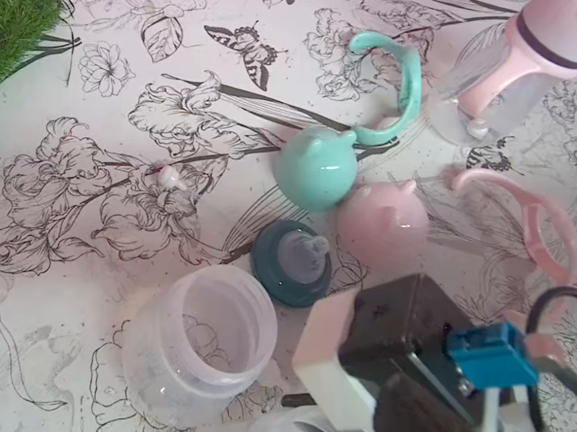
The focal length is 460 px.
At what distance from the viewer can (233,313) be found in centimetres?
24.9

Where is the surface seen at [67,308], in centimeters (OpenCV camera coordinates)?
(-16.4, 6.7, 33.1)

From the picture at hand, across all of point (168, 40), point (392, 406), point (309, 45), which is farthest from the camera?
point (309, 45)

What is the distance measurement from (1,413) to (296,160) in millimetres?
291

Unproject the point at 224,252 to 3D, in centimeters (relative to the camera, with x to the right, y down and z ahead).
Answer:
(-5.6, 2.8, 40.2)

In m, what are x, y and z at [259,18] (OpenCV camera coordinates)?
(-0.033, -0.215, 0.528)

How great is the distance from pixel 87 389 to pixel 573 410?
38.4 centimetres

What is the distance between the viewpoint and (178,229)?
0.391m

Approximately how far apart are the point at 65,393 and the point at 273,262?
0.178 metres

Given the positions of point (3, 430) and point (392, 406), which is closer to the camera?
point (392, 406)

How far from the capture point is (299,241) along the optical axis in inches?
15.67

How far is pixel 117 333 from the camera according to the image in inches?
13.40

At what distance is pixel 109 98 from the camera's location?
41.0 cm

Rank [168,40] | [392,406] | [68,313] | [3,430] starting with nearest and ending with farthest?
1. [392,406]
2. [3,430]
3. [68,313]
4. [168,40]

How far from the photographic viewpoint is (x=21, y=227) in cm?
33.5

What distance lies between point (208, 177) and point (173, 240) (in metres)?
0.068

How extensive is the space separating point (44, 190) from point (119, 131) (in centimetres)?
8.7

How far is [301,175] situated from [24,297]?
24.8cm

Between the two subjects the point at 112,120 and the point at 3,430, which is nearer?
the point at 3,430

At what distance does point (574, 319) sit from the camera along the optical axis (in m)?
0.518

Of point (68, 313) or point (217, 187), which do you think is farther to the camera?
point (217, 187)

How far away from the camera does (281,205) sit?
44.3 centimetres

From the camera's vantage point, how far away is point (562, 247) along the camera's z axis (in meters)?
0.552
